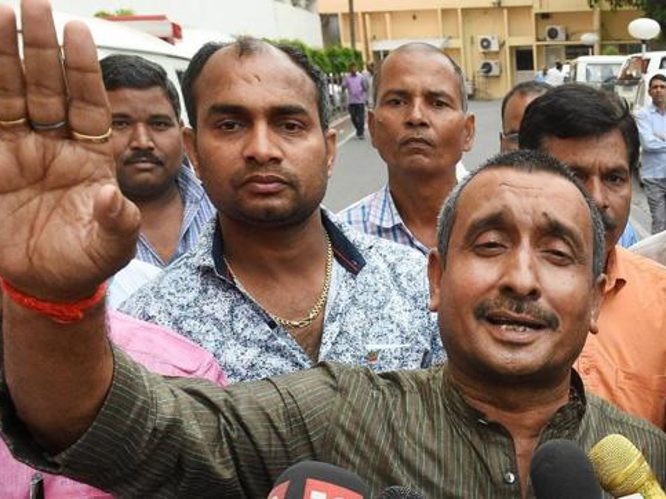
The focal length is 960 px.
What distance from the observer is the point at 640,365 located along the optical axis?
94.3 inches

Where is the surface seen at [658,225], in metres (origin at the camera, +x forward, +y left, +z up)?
(9.34, -3.15, 0.23)

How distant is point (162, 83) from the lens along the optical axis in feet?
12.6

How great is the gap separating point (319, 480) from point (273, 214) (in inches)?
44.5

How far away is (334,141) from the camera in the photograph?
272 cm

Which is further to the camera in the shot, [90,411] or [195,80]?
[195,80]

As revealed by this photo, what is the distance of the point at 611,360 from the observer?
95.5 inches

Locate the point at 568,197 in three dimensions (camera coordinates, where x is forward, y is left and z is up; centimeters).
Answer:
(189, -46, 10)

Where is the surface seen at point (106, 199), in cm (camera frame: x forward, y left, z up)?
(126, 30, 7)

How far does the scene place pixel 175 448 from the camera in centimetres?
155

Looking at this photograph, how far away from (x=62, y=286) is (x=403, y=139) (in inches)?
94.3

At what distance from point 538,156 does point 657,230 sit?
25.4 ft

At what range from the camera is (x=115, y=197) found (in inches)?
50.0

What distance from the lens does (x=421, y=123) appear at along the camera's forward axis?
3.53m

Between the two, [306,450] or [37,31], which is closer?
[37,31]

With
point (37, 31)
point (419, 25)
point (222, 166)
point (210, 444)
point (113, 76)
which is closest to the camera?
point (37, 31)

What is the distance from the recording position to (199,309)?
2318 mm

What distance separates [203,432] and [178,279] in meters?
0.81

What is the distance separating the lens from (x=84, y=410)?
1425 mm

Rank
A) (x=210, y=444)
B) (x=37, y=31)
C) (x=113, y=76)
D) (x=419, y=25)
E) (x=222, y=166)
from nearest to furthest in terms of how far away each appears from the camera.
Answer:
(x=37, y=31) < (x=210, y=444) < (x=222, y=166) < (x=113, y=76) < (x=419, y=25)

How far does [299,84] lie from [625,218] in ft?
3.52

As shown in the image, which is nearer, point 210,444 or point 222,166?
point 210,444

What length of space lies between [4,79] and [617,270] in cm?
178
